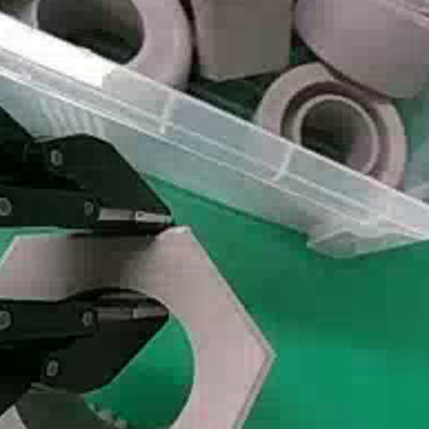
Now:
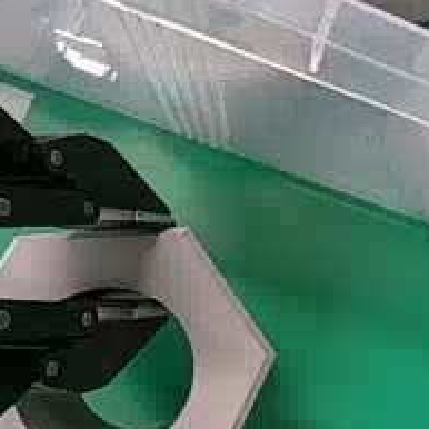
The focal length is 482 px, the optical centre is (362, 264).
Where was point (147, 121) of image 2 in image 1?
[37, 131]
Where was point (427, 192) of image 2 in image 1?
[266, 202]
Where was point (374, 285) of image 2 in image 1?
[230, 270]
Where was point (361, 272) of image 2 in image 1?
[220, 259]
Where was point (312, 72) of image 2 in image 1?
[163, 135]
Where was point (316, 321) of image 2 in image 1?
hidden
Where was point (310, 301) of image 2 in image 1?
hidden
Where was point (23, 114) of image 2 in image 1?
out of view
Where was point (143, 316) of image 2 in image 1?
on the gripper
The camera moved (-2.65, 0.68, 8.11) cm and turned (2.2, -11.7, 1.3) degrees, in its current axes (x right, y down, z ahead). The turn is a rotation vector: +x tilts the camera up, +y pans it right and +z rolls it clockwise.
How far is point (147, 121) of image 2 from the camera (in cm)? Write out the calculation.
In image 1: (37, 131)
Lens distortion: too large to triangulate
Estimated depth ~ 23.0 cm
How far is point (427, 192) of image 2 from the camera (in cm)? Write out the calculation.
In image 1: (266, 202)
Lens distortion: small
Without the rotation = (266, 202) rotated by (-2.2, 11.7, -1.3) degrees = (365, 223)
Shift in x = 365 - 427 = -62 px
Pixels from centre = 365 - 362 = 3 px
Depth = (focal length * move right - pixels from centre * move ahead) / shift = (482 * (-2.65) - 3 * 8.11) / (-62) = (-1277.3 - 24.33) / (-62) = -1301.63 / (-62) = 21.0 cm
